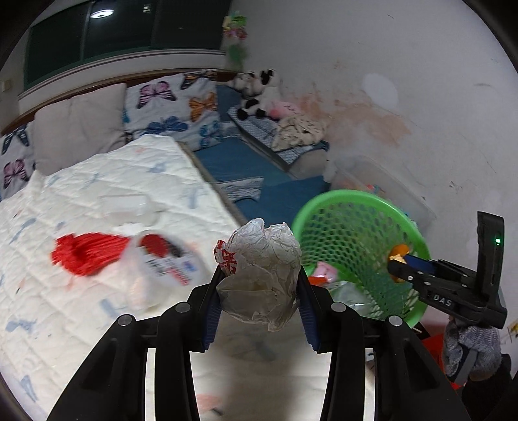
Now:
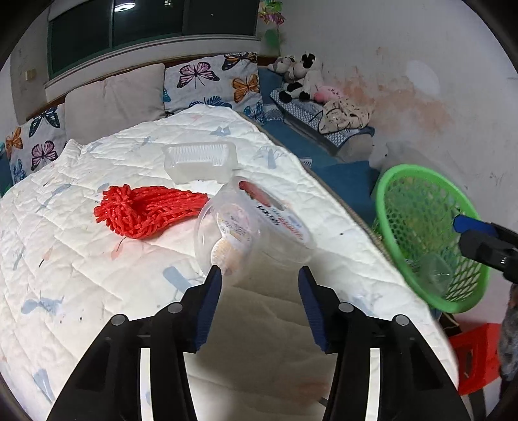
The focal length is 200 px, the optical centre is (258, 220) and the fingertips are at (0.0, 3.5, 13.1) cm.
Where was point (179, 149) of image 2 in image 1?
[111, 199]
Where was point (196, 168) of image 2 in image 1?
[125, 214]
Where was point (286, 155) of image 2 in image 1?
[207, 194]
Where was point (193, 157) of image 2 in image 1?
[121, 207]
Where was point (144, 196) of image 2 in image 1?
[84, 243]
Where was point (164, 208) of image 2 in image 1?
[99, 252]
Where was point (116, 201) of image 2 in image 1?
[63, 250]
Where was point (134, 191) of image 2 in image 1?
[77, 239]
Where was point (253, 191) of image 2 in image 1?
[154, 244]
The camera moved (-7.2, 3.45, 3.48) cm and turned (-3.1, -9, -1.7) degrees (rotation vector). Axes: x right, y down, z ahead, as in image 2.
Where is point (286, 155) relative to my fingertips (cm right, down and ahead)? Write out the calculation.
Match in image 1: (207, 194)
Lens distortion: small
Corrected for the turn = (207, 194) rotated by (3.1, 9, 1.7) degrees = (240, 183)
Disparity in x = 240 − 286 = -46 px
Pixels from centre = 240 − 258 = -18 px
Depth = (focal length × move right − pixels from centre × move ahead) ÷ disparity = (200 × (-7.2) − (-18) × 3.48) ÷ (-46) = (-1440 − (-62.64)) ÷ (-46) = -1377.36 ÷ (-46) = 29.9 cm
Right of the camera ≈ 4.3 cm
Down from the camera ≈ -10.1 cm
Offset = (right, down, depth) − fingertips = (4.3, -10.1, 29.9) − (0.0, 3.5, 13.1) = (4.3, -13.6, 16.8) cm
Between the fingers? no
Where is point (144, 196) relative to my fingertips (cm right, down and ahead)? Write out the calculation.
Match in image 1: (84, 243)
Lens distortion: too large to triangulate
Depth ≈ 16.8 cm
Right of the camera ≈ -10.9 cm
Down from the camera ≈ -2.3 cm
Offset = (right, down, depth) − fingertips = (-10.9, -2.3, 16.8) − (0.0, 3.5, 13.1) = (-10.9, -5.8, 3.7) cm
Between the fingers? no
